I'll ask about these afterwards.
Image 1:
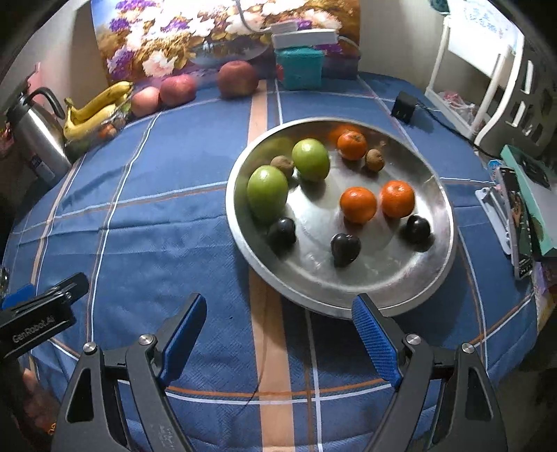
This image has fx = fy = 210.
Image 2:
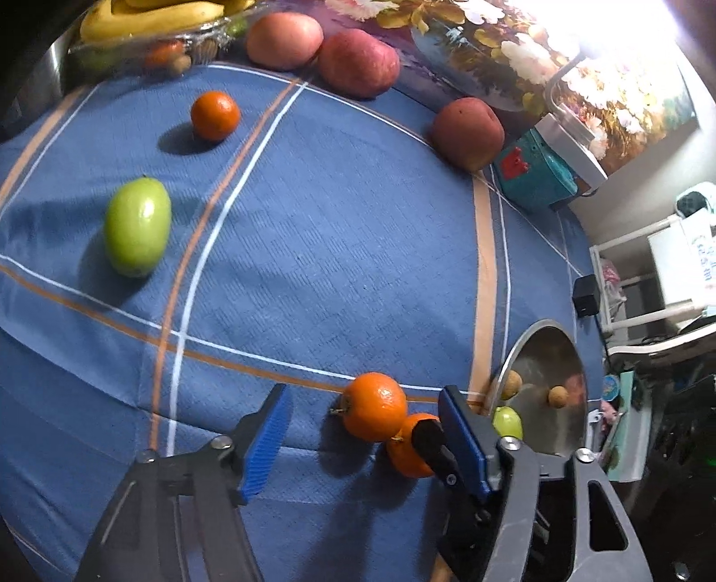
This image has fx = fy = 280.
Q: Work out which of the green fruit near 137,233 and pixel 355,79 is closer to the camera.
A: the green fruit near 137,233
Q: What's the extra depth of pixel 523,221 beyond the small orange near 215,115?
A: 171 millimeters
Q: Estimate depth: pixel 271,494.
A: 120 millimeters
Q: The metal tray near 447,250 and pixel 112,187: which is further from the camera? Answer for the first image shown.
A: pixel 112,187
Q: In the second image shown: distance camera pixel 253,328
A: 134 millimeters
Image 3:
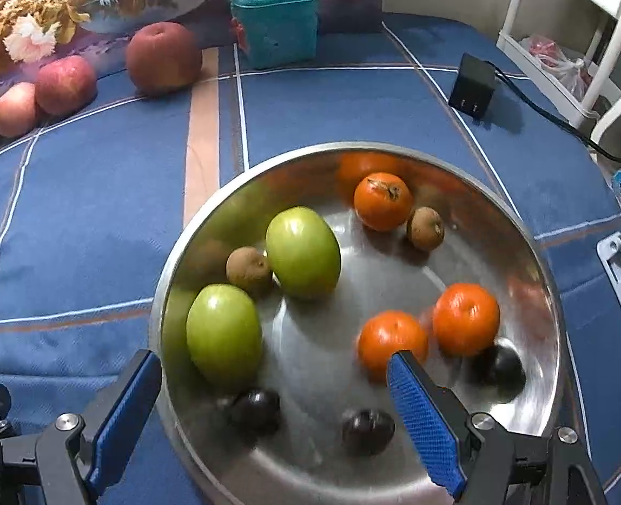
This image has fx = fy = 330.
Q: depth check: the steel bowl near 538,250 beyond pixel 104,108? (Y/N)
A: N
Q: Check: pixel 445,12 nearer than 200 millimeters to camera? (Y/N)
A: N
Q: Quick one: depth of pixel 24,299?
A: 180 millimeters
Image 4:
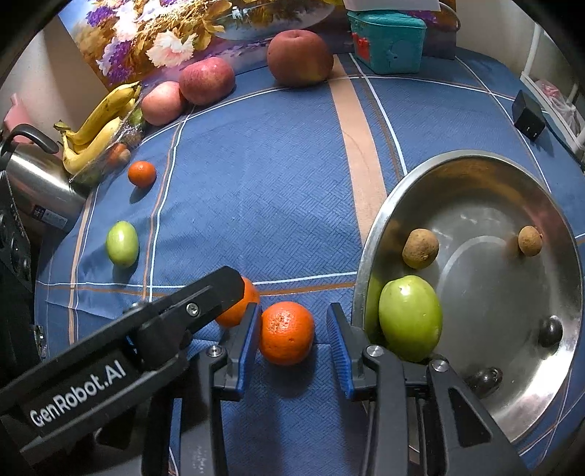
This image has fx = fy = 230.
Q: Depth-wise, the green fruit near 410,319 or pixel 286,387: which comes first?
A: the green fruit near 410,319
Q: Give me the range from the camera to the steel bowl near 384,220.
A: 120 millimeters
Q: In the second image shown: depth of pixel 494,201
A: 259 millimeters
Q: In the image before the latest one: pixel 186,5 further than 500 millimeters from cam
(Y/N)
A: N
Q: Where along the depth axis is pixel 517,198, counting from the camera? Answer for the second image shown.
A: 279 millimeters
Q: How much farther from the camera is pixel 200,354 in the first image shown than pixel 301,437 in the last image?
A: 30 millimeters
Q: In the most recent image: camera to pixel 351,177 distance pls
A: 163 millimeters
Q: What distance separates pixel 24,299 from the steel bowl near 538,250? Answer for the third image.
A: 363 millimeters
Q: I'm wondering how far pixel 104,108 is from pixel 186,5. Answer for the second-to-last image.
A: 153 millimeters
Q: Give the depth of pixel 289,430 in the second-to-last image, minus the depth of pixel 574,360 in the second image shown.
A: -89 millimeters
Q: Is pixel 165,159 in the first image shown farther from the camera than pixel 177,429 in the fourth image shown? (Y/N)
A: Y
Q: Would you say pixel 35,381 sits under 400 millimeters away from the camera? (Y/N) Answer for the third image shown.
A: Y
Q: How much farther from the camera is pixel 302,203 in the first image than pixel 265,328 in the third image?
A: 32 millimeters
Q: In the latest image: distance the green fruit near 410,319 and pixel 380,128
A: 163 millimeters
